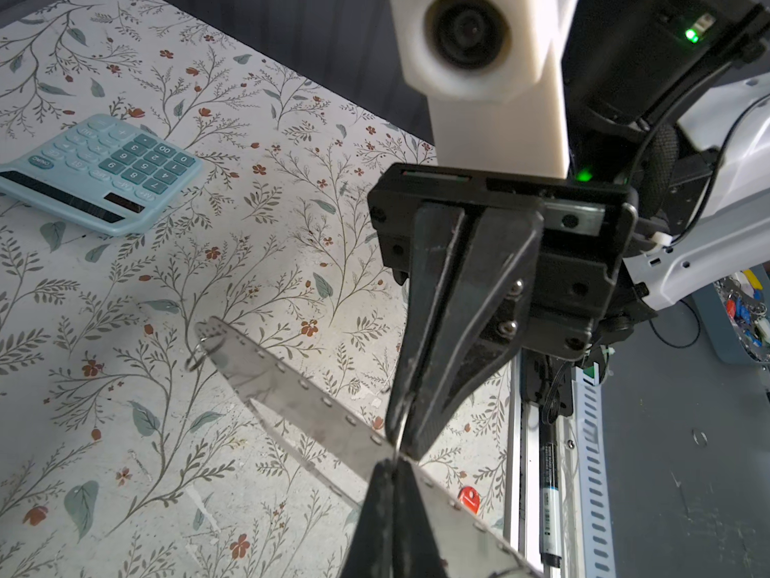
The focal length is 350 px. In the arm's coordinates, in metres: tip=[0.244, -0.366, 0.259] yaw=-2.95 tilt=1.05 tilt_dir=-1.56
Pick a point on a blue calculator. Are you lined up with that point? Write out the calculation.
Blue calculator: pixel (102, 175)
Spot straight below the gripper: (300, 508)
Error right in the picture ≈ -0.228 m
Error up in the picture ≈ 0.260 m
Picture right, in the arm's axes = (cos(yaw), sin(yaw)) = (cos(-2.95), sin(-2.95)) = (-0.982, -0.190)
Picture up, in the arm's axes = (-sin(yaw), cos(yaw)) = (0.190, -0.982)
Move = error right × picture right + error up × picture up = -0.228 × (-0.982, -0.190) + 0.260 × (0.190, -0.982) = (0.273, -0.212) m
Target = tip + move = (0.244, -0.366) + (0.273, -0.212) = (0.517, -0.578) m
Length of the move = √(0.273² + (-0.212)²) = 0.346 m
Lined up (within 0.02 m)? 0.346 ≥ 0.02, so no
